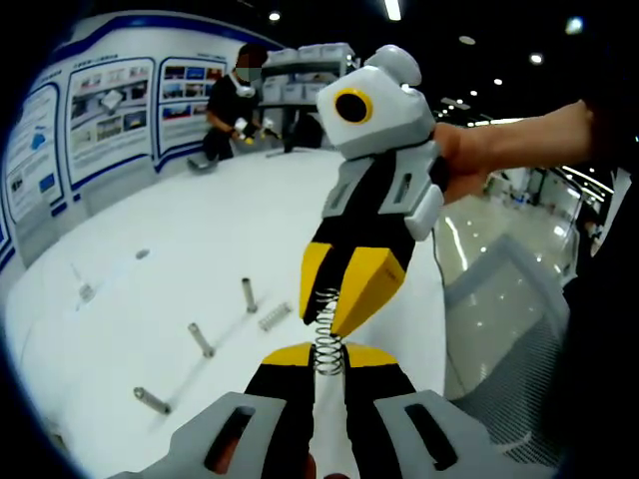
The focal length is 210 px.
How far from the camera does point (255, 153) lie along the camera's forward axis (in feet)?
4.61

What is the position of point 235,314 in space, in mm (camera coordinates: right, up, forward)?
(-123, -99, 268)

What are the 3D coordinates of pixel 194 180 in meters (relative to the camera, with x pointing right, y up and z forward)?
(-0.581, 0.291, 0.798)

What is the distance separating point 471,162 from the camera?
0.14 m

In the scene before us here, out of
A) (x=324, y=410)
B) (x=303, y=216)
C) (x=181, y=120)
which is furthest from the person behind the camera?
(x=181, y=120)

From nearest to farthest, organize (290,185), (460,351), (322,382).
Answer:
(322,382)
(460,351)
(290,185)

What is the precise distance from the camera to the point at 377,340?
0.25 metres

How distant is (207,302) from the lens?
0.28 m

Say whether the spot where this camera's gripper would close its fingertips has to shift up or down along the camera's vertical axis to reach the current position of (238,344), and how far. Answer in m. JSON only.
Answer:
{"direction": "down", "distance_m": 0.067}

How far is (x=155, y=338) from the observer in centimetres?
20.2

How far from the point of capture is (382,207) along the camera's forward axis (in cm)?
11.5

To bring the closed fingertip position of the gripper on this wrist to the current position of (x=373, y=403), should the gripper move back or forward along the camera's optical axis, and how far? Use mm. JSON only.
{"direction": "back", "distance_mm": 61}

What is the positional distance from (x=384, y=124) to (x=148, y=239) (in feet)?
1.78

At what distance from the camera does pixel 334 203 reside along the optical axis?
14.8 centimetres

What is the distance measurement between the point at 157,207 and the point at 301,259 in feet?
1.85

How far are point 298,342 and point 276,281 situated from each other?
11.9 cm

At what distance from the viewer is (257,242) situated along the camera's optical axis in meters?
0.42

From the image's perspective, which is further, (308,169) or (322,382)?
(308,169)

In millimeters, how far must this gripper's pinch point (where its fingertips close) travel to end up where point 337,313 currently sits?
31

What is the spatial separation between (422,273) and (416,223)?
322 mm

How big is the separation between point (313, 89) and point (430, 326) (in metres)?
2.57

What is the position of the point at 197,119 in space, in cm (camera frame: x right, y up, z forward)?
(-141.2, 140.8, 176.1)

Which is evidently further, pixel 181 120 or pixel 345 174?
pixel 181 120

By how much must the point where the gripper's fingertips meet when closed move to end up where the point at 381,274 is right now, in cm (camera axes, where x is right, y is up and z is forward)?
(2.4, 4.4, -1.9)

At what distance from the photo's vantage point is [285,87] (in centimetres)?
205.2

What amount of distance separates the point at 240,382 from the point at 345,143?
0.851 ft

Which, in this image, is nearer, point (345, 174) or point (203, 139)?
point (345, 174)
